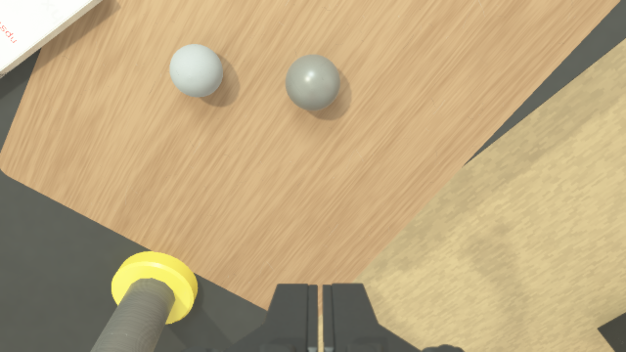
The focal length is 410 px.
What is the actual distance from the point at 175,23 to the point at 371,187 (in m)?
0.232

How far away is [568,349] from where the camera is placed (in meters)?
1.812

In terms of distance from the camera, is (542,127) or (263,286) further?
(542,127)

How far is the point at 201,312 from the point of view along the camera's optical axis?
1.610 feet

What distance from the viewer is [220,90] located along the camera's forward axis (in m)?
0.372

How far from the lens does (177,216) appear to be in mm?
431

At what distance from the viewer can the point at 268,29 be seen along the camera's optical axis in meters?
0.348

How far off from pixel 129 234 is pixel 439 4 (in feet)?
1.235

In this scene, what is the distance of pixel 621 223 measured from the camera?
5.000 feet

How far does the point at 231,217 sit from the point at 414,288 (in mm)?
1399

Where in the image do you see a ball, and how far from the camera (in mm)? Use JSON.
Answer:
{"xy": [312, 82], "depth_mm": 322}

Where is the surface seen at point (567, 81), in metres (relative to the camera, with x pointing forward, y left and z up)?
(0.365, -0.225, 0.083)

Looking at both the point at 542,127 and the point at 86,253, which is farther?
the point at 542,127

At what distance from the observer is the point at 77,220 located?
1.430ft

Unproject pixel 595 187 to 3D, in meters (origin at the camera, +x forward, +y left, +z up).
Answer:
(1.459, -0.997, -0.040)

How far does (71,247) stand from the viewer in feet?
1.481

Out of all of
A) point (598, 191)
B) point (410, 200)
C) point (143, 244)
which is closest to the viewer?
point (410, 200)

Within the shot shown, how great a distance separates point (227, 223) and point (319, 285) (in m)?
0.127
